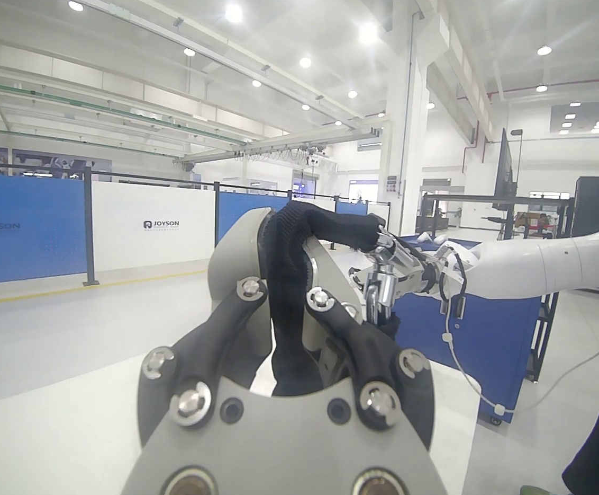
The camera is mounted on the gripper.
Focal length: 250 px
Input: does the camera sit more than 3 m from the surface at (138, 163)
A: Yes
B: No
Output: A
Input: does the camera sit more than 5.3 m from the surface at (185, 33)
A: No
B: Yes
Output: A
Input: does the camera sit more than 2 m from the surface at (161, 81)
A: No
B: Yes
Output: B
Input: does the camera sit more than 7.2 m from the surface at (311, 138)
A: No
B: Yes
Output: A
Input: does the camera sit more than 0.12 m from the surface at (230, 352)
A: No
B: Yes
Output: A
